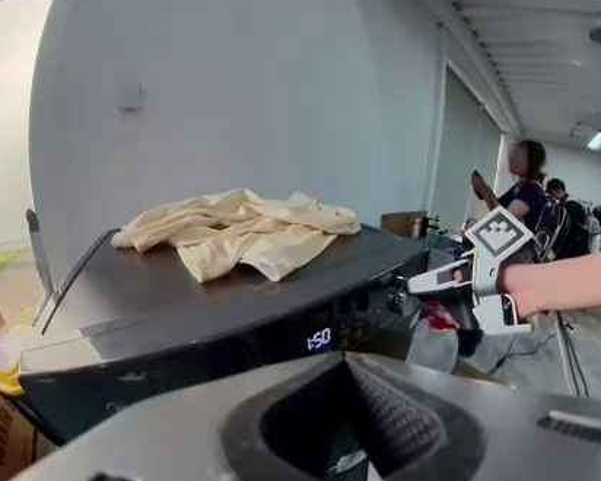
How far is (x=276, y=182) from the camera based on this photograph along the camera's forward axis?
3.171 feet

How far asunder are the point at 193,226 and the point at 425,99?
70.44 inches

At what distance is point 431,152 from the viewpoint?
1514 millimetres

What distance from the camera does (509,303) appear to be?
186 millimetres

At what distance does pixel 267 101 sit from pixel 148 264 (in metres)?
0.800

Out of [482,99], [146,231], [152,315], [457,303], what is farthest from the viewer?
[482,99]

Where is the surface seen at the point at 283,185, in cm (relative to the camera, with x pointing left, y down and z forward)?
(7.9, -24.6, 99.0)

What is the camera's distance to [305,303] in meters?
0.223

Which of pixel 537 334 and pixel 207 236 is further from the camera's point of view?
pixel 537 334

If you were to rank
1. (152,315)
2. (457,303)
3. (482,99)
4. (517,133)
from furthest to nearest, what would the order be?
(517,133), (482,99), (457,303), (152,315)

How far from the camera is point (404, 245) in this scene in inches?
15.11

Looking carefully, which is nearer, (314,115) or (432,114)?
(314,115)

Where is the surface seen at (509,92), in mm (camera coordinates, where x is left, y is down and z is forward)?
(-2942, -2277, 1974)

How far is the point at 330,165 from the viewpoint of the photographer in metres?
1.085

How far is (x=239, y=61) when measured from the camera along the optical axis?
0.722 meters

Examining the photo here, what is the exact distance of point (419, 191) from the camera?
5.193 feet

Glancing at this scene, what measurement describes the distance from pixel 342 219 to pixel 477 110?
3354 millimetres

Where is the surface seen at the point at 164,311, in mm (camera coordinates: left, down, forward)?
(141, 70, 209)

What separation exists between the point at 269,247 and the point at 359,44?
128.3 centimetres

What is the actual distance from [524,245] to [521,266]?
0.090 ft

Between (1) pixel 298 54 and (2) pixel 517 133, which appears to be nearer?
(1) pixel 298 54

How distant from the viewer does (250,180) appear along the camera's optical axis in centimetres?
90.5

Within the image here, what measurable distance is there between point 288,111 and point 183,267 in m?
0.839
